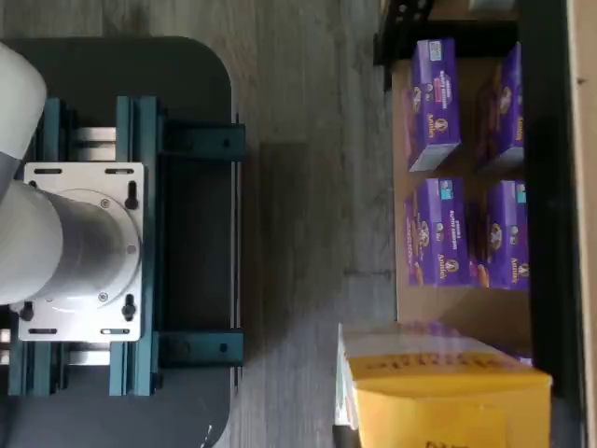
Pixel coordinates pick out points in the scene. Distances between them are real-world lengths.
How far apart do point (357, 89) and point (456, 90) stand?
1.040ft

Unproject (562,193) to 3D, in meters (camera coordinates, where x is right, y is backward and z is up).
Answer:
(0.130, -0.287, 0.021)

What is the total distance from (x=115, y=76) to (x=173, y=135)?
0.379 feet

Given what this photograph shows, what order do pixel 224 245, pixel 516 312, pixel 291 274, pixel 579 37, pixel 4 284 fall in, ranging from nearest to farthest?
pixel 579 37 < pixel 4 284 < pixel 224 245 < pixel 516 312 < pixel 291 274

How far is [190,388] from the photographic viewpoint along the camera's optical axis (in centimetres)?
65.1

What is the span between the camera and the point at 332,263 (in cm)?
98.9

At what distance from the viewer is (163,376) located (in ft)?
2.14

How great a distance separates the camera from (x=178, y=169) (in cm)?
68.0

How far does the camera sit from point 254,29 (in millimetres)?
1038

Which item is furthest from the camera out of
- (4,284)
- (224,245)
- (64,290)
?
(224,245)

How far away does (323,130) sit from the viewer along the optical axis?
1.01 m

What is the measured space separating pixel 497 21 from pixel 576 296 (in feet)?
2.38

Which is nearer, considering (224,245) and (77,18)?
(224,245)

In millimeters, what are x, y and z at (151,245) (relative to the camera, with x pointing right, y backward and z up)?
(-165, -598, -11)

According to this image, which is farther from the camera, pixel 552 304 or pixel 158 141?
pixel 158 141

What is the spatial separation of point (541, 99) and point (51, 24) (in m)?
1.00

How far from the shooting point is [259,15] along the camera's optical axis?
1041 mm

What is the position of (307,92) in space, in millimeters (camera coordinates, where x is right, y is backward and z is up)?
(1, -1022, 257)

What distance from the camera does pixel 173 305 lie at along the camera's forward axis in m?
0.66

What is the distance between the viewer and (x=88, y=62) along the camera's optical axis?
2.258 feet

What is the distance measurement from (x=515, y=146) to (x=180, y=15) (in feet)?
2.15

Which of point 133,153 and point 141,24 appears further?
point 141,24

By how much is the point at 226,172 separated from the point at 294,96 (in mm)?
392
